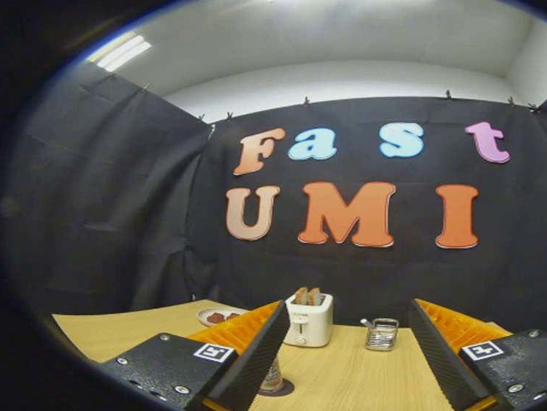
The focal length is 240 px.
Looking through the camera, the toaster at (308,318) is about 63 cm away.
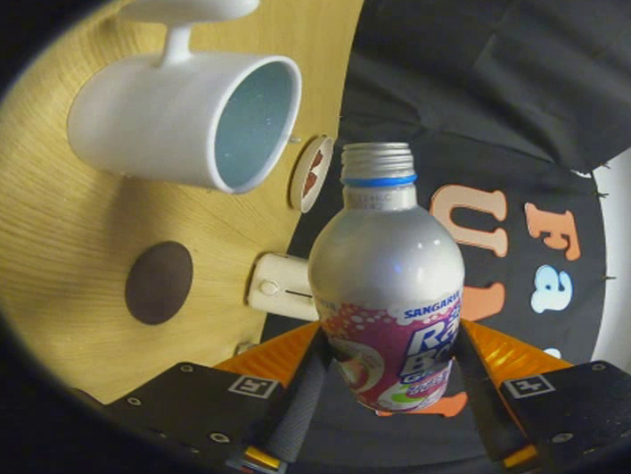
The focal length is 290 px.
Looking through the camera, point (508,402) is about 6 cm away.
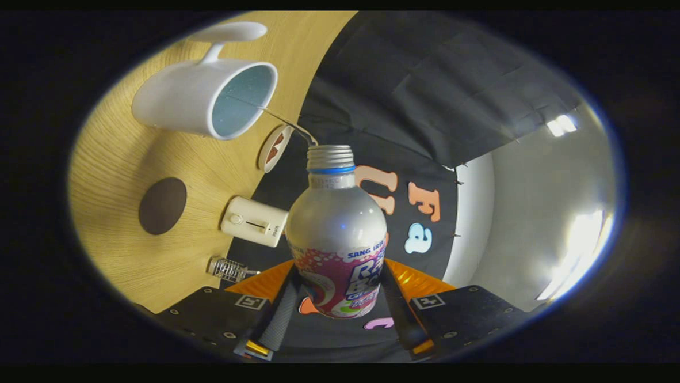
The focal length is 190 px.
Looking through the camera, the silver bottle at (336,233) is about 9 cm away.
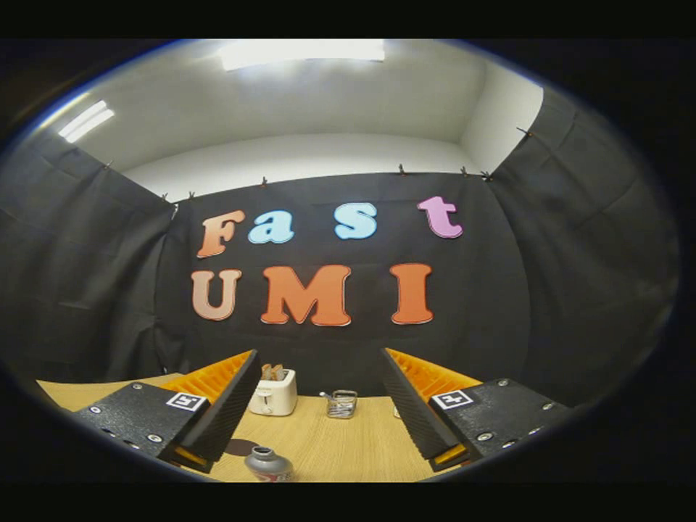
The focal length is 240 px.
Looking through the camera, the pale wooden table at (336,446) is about 45 cm away.
